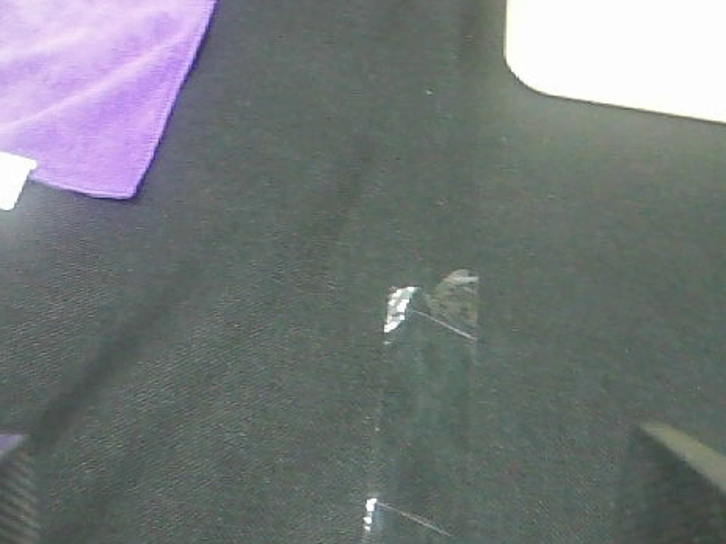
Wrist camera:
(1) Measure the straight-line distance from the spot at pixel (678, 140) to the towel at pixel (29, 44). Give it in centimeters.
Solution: about 38.2 centimeters
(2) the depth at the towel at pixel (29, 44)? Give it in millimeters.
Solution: about 455 millimeters
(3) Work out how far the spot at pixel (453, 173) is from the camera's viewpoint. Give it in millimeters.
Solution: about 436 millimeters
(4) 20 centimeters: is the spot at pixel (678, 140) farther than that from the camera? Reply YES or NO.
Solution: YES
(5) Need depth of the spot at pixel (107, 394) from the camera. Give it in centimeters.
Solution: about 34.0 centimeters
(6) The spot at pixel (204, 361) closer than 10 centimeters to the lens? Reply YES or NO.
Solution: NO
